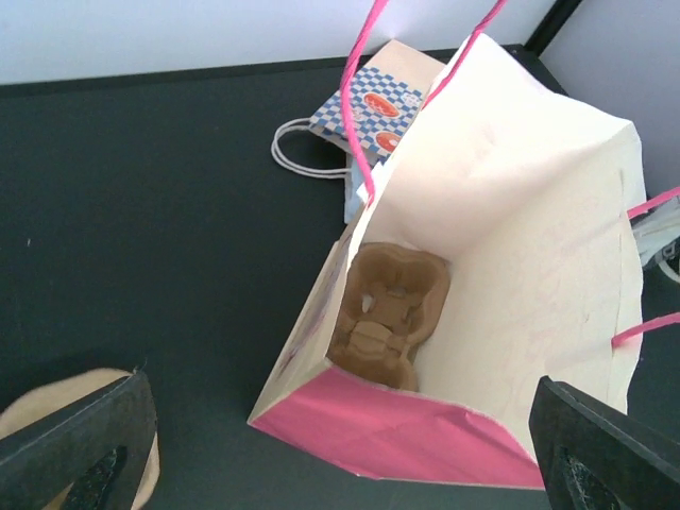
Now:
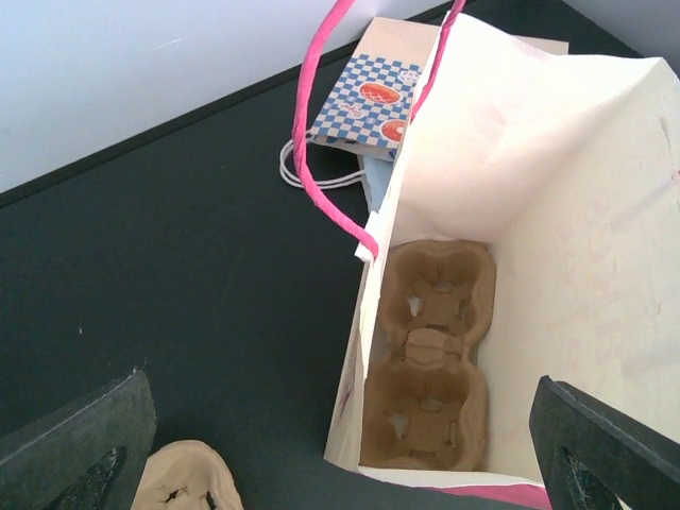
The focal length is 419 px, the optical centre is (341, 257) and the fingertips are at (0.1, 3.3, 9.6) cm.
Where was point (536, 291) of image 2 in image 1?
[482, 303]
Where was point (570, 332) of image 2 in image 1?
[507, 337]
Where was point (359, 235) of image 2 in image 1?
[363, 175]
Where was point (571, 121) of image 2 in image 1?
[550, 158]
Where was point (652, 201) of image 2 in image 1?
[600, 234]
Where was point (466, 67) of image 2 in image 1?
[476, 84]
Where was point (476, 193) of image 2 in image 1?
[451, 207]
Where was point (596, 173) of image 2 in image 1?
[559, 207]
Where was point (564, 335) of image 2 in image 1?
[501, 339]
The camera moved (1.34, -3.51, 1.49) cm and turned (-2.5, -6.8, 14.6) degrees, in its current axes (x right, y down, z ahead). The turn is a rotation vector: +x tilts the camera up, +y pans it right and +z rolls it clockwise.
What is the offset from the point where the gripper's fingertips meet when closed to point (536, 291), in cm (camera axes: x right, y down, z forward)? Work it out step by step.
Match in image 1: (482, 303)
Lens distortion: small
Corrected for the turn = (482, 303) rotated by (2.5, 6.8, -14.6) degrees = (544, 241)
Parallax in y = 241 - 291 = -50 px
Pixels from centre = 241 - 257 = -16 px
Depth = (focal length * move down - pixels from centre * move ahead) / parallax = (419 * (-3.51) - (-16) * 1.49) / (-50) = (-1470.69 - (-23.84)) / (-50) = -1446.85 / (-50) = 28.9 cm
Right of the camera = (x - centre x) * depth / focal length = (536 - 341) * 28.9 / 419 = 13.4 cm
Down from the camera = (y - centre y) * depth / focal length = (291 - 257) * 28.9 / 419 = 2.3 cm
From the fingertips = (right, down, depth) - fingertips = (13.4, 2.3, 28.9) - (0.1, 3.3, 9.6) = (13.3, -1.0, 19.3) cm
Between the fingers? no
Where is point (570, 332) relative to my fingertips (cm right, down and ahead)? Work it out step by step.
Match in image 1: (507, 337)
Lens distortion: small
Corrected for the turn = (507, 337) rotated by (2.5, 6.8, -14.6) degrees = (580, 269)
Parallax in y = 269 - 332 = -63 px
Pixels from centre = 269 - 257 = 12 px
Depth = (focal length * move down - pixels from centre * move ahead) / parallax = (419 * (-3.51) - 12 * 1.49) / (-63) = (-1470.69 - 17.88) / (-63) = -1488.57 / (-63) = 23.6 cm
Right of the camera: about 13.0 cm
Down from the camera: about 4.3 cm
From the fingertips = (right, down, depth) - fingertips = (13.0, 4.3, 23.6) - (0.1, 3.3, 9.6) = (12.9, 1.0, 14.0) cm
Between the fingers? no
